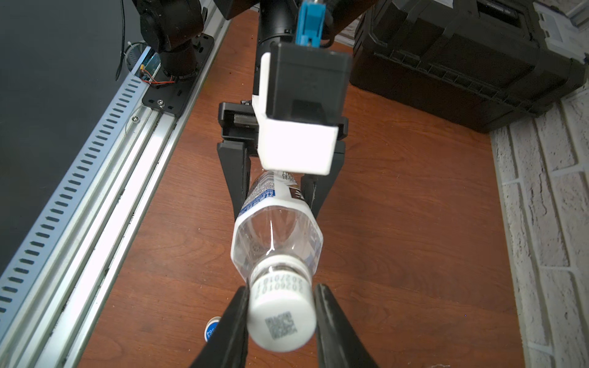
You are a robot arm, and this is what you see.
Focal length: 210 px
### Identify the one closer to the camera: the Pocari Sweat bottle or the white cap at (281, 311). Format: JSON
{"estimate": "white cap"}

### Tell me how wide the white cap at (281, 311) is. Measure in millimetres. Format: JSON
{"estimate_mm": 25}

